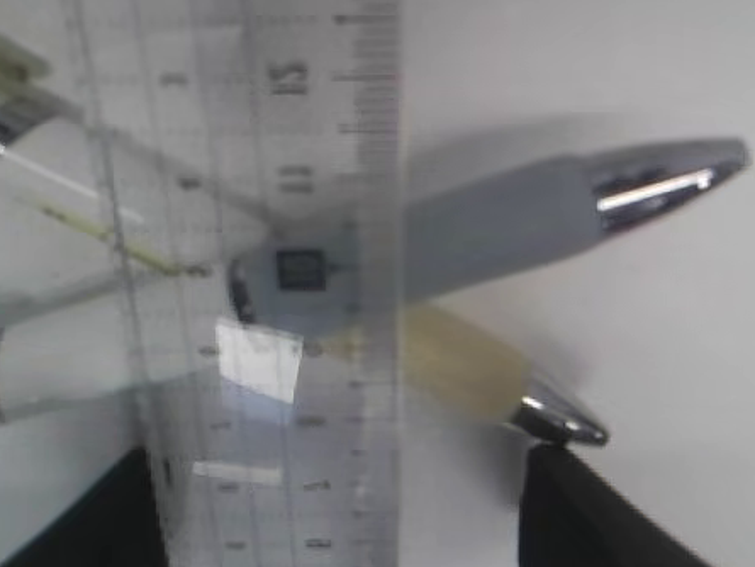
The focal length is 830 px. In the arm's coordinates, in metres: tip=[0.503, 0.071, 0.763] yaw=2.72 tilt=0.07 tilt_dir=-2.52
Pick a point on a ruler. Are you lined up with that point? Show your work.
Ruler: pixel (272, 462)
Spot straight below the gripper: (348, 507)
Error right in the picture: about -0.010 m
Error up in the picture: about 0.015 m
Picture right, in the arm's axes = (cos(yaw), sin(yaw)) = (cos(2.72), sin(2.72)) = (-0.912, 0.409)
Picture up, in the arm's axes = (-sin(yaw), cos(yaw)) = (-0.409, -0.912)
Move = error right * picture right + error up * picture up = -0.010 * (-0.912, 0.409) + 0.015 * (-0.409, -0.912) = (0.003, -0.018) m
New position = tip + move = (0.503, 0.071) + (0.003, -0.018) = (0.506, 0.053) m
Length of the move = sqrt(0.003^2 + (-0.018)^2) = 0.018 m
Lined up (within 0.02 m)? 0.018 < 0.02, so yes
